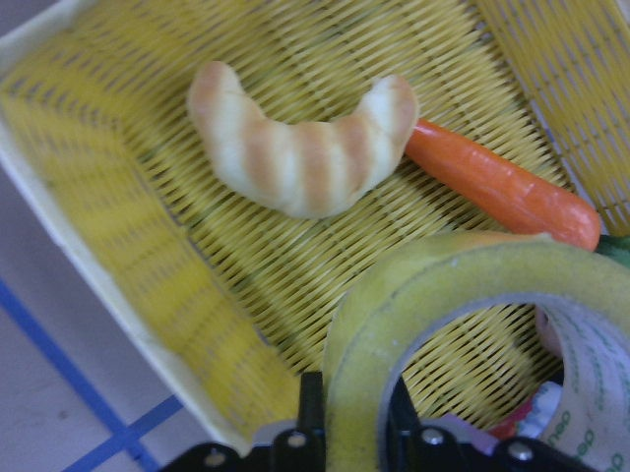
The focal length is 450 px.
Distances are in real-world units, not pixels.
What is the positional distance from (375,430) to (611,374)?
0.086 metres

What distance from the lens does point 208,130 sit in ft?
0.742

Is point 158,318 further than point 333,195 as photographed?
No

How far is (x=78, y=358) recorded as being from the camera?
0.838 feet

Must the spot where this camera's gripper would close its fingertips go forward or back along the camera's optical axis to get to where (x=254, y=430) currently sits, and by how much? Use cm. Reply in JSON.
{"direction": "forward", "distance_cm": 5.8}

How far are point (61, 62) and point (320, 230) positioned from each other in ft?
0.501

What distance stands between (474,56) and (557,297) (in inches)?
7.71

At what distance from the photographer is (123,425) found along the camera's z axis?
0.863ft

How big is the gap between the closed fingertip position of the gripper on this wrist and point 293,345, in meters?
0.118

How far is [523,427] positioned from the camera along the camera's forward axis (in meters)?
0.272

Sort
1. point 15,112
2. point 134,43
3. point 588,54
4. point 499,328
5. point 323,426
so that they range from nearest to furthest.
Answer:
point 323,426, point 15,112, point 134,43, point 588,54, point 499,328

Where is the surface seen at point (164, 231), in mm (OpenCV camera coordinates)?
(-84, -1, 245)

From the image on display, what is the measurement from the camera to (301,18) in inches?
10.08

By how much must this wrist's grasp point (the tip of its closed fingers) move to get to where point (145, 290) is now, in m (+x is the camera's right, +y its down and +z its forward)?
(-0.091, -0.034, 0.049)

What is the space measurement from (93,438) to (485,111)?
0.995 ft

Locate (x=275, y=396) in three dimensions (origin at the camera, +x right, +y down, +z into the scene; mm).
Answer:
(-25, 89, 248)

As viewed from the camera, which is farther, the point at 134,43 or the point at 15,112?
the point at 134,43

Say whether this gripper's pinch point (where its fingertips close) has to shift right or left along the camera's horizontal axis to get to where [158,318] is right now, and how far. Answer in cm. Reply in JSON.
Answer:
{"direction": "left", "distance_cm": 8.4}

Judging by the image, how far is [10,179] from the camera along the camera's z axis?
24.1 cm

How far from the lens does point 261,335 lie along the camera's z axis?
0.269 m

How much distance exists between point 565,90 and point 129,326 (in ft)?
0.859

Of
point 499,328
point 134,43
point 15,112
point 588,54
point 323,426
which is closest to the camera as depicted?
point 323,426

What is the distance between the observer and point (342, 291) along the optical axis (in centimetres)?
27.5

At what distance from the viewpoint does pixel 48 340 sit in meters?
0.252

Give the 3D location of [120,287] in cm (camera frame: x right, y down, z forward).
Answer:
(-8.7, 2.4, 19.7)

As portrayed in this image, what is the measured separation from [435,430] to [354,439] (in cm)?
2.4

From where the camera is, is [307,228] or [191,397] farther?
[307,228]
